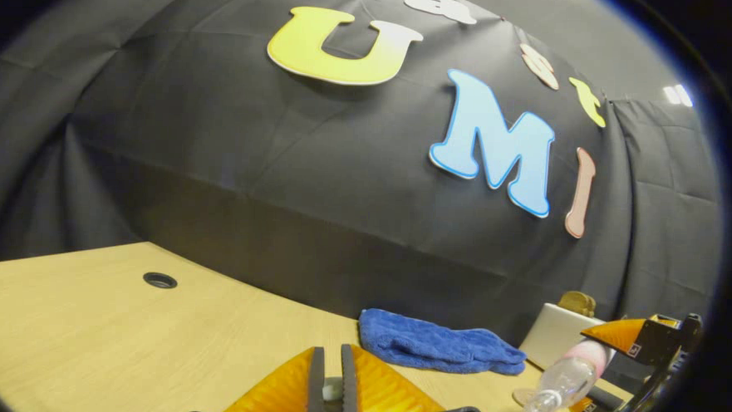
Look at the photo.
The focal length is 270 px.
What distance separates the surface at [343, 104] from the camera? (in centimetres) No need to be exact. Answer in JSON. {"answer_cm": 51}
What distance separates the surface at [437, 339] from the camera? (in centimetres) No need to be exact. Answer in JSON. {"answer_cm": 41}
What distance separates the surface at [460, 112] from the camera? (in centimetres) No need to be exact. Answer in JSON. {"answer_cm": 56}
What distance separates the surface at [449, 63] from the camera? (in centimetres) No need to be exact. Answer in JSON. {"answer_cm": 58}
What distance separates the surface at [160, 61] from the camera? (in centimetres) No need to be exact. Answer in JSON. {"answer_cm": 41}
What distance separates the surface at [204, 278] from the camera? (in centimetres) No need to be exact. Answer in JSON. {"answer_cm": 39}
